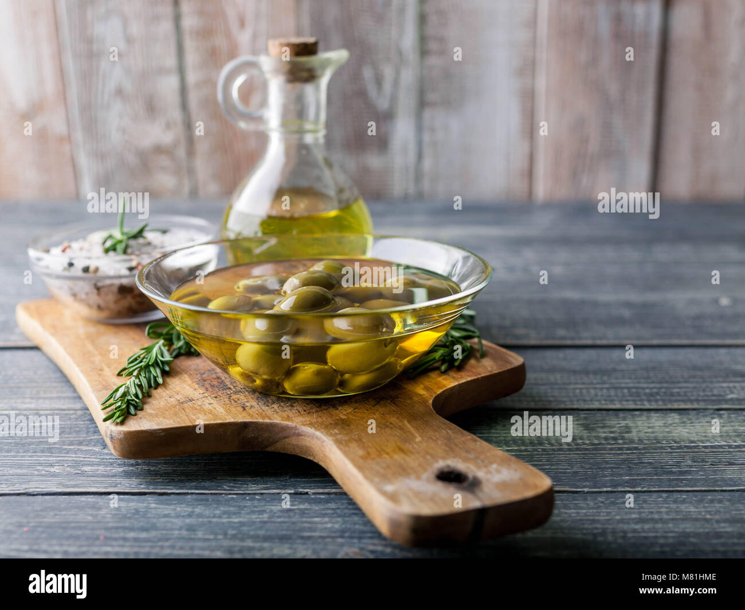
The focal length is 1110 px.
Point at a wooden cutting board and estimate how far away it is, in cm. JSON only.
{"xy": [328, 433], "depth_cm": 43.8}
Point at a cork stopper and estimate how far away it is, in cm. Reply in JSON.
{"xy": [293, 46], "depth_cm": 57.9}
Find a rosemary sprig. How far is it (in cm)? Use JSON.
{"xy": [145, 370], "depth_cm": 49.7}
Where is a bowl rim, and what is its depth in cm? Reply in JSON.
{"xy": [313, 314], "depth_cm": 42.4}
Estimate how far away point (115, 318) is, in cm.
57.5
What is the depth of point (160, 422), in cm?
45.2
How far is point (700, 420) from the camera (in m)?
0.490
